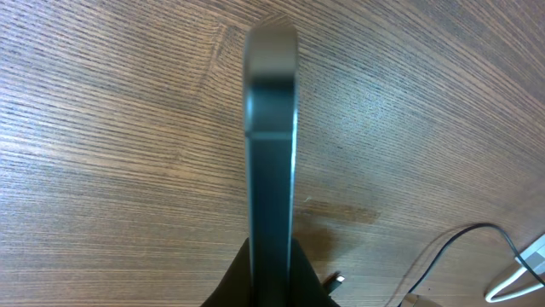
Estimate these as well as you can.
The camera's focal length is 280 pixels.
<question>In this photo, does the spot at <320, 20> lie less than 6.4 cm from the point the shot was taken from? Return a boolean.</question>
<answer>False</answer>
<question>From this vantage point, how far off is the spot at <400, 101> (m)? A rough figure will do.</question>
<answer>I'd estimate 0.19 m.</answer>
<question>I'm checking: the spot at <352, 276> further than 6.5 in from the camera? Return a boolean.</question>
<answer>True</answer>
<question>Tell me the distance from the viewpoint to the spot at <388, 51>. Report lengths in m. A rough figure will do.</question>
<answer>Depth: 0.17 m.</answer>
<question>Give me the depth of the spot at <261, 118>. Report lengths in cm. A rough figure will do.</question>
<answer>Somewhere near 5 cm.</answer>
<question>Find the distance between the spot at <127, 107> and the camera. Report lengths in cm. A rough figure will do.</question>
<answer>Estimated at 14 cm.</answer>
